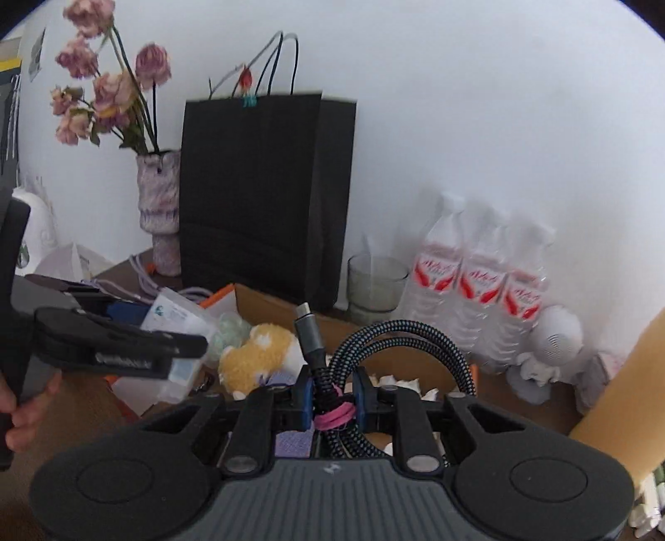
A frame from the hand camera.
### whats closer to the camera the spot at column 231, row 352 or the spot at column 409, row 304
the spot at column 231, row 352

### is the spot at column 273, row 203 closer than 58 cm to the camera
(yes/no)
yes

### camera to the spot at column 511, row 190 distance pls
about 33.4 cm

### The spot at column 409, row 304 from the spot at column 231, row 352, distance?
about 24.0 cm

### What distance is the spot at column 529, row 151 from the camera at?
about 30.0 cm

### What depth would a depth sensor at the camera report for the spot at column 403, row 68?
about 31.7 cm

